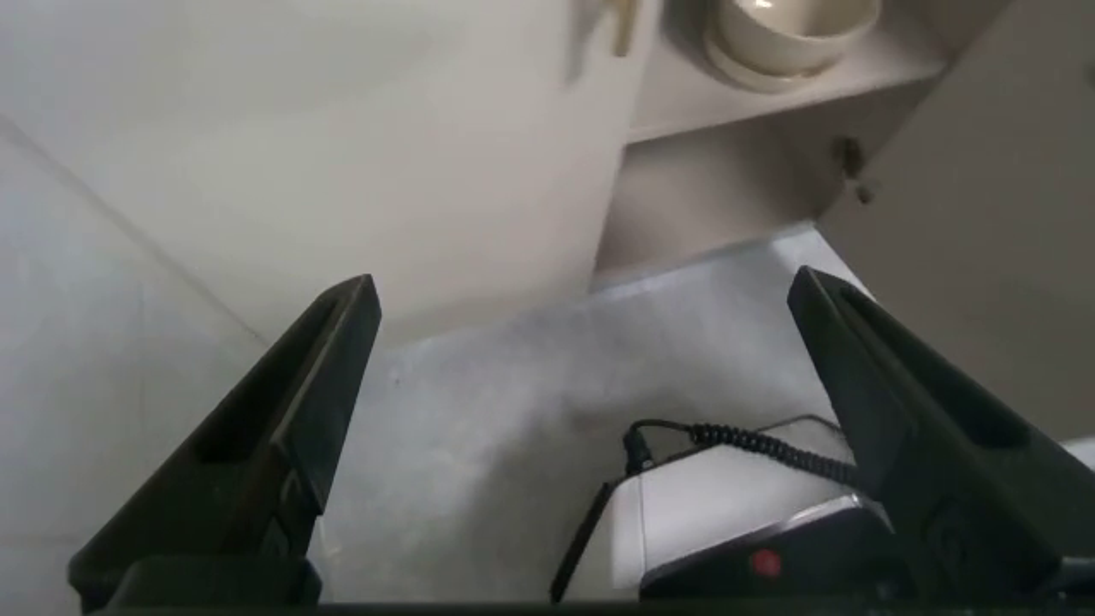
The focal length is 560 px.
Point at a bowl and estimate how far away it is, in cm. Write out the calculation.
Location: (789, 36)
Edges: (724, 38), (859, 38)
Size in the image = 859 - 724 = 135 px
Physical size: about 12.9 cm
Depth = focal length * physical size / size in the image = 560 * 12.9 / 135 = 53.5 cm
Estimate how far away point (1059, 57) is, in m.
0.52
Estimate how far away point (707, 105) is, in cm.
55.2
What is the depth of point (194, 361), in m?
0.50
